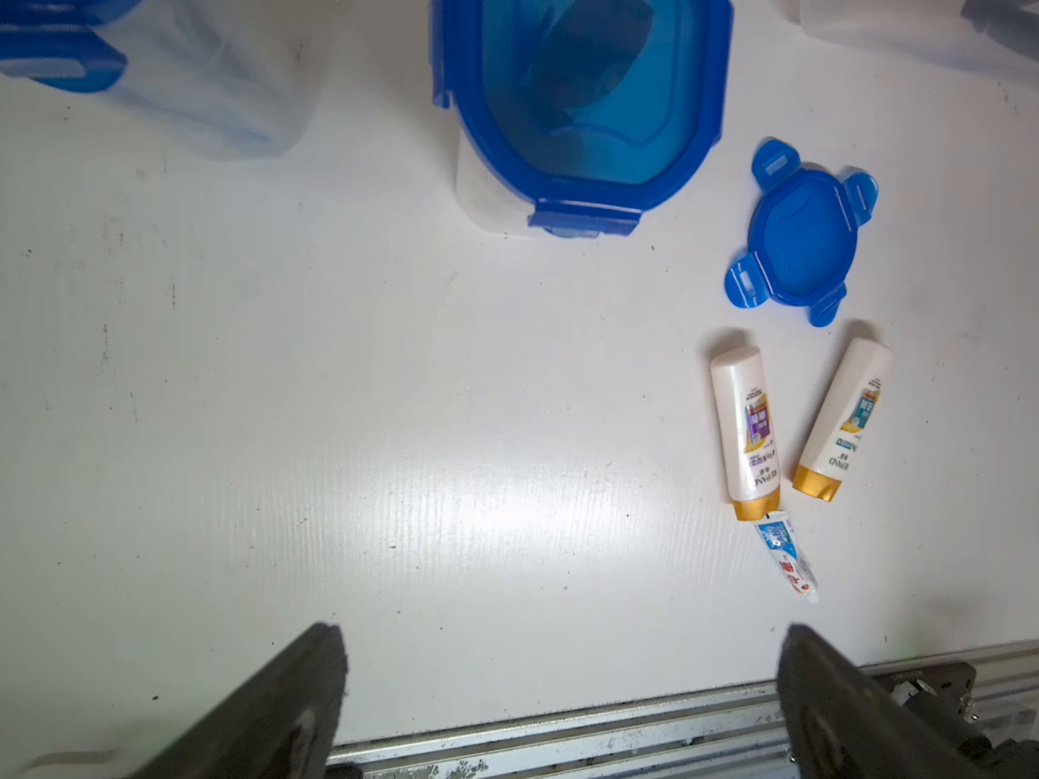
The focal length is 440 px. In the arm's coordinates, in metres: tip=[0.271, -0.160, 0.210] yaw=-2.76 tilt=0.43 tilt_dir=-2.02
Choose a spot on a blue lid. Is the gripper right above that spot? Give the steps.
Blue lid: pixel (812, 210)
Where the gripper would land: (461, 424)
Offset right in the image ≈ 0.242 m
Offset up in the image ≈ 0.129 m
Image right, in the arm's axes = (cos(yaw), sin(yaw)) = (cos(-2.76), sin(-2.76)) = (-0.928, -0.372)
Image up, in the arm's axes = (-sin(yaw), cos(yaw)) = (0.372, -0.928)
Move = offset right × image right + offset up × image up = 0.242 × (-0.928, -0.372) + 0.129 × (0.372, -0.928) = (-0.177, -0.210) m
Target = tip + move = (0.271, -0.160) + (-0.177, -0.210) = (0.094, -0.370) m
Distance to move = √((-0.177)² + (-0.210)²) = 0.275 m
Lined up (within 0.02 m)? 0.275 ≥ 0.02, so no
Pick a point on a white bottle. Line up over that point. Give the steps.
White bottle: pixel (852, 399)
Where the gripper would land: (461, 424)
Offset right in the image ≈ 0.283 m
Offset up in the image ≈ 0.005 m
Image right, in the arm's axes = (cos(yaw), sin(yaw)) = (cos(-2.76), sin(-2.76)) = (-0.928, -0.372)
Image up, in the arm's axes = (-sin(yaw), cos(yaw)) = (0.372, -0.928)
Move = offset right × image right + offset up × image up = 0.283 × (-0.928, -0.372) + 0.005 × (0.372, -0.928) = (-0.261, -0.110) m
Target = tip + move = (0.271, -0.160) + (-0.261, -0.110) = (0.010, -0.270) m
Distance to move = √((-0.261)² + (-0.110)²) = 0.283 m
Already lined up (within 0.02 m)? 0.283 ≥ 0.02, so no
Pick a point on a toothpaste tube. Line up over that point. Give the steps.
Toothpaste tube: pixel (777, 531)
Where the gripper would land: (461, 424)
Offset right in the image ≈ 0.241 m
Offset up in the image ≈ -0.096 m
Image right, in the arm's axes = (cos(yaw), sin(yaw)) = (cos(-2.76), sin(-2.76)) = (-0.928, -0.372)
Image up, in the arm's axes = (-sin(yaw), cos(yaw)) = (0.372, -0.928)
Move = offset right × image right + offset up × image up = 0.241 × (-0.928, -0.372) + (-0.096) × (0.372, -0.928) = (-0.259, -0.001) m
Target = tip + move = (0.271, -0.160) + (-0.259, -0.001) = (0.012, -0.161) m
Distance to move = √((-0.259)² + (-0.001)²) = 0.259 m
Already lined up (within 0.02 m)? 0.259 ≥ 0.02, so no
